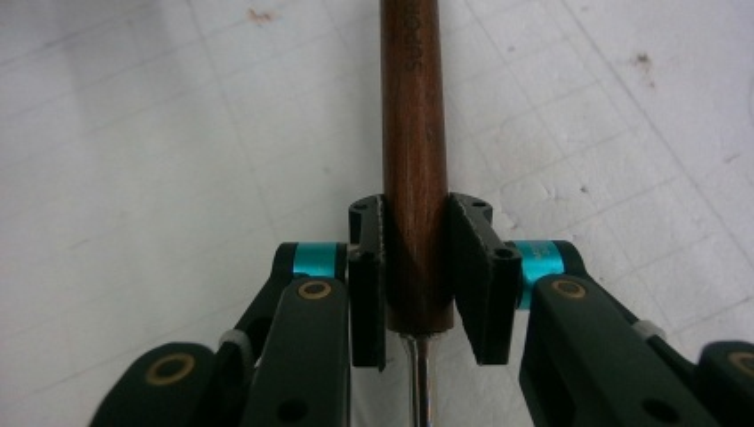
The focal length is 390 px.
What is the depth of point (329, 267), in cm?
7.4
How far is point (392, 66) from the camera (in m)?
0.096
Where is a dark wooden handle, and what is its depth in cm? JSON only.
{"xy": [420, 298], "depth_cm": 8.6}
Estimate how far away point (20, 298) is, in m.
0.125
